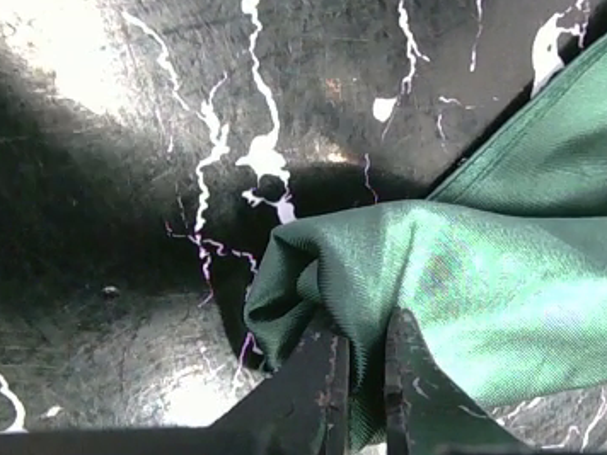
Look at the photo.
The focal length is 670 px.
How far off is the green cloth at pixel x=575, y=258 from the hand's fingertips? (in cm)
Answer: 6.1
